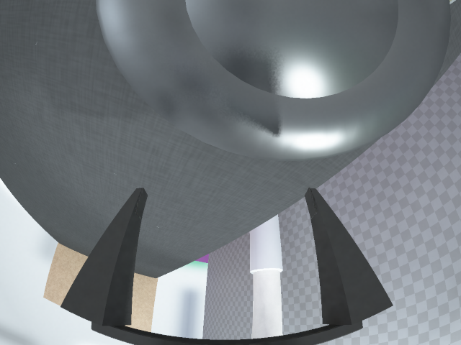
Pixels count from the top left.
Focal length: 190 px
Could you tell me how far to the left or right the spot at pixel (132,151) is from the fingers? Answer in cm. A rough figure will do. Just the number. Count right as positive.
-9
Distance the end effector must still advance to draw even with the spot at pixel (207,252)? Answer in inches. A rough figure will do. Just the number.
2
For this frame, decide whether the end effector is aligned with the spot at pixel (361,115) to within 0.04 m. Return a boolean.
false
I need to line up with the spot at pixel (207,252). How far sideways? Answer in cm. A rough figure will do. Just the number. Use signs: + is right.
-5
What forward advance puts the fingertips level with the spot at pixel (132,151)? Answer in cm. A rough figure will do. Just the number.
6
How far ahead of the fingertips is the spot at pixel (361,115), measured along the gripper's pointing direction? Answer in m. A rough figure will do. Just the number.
0.04
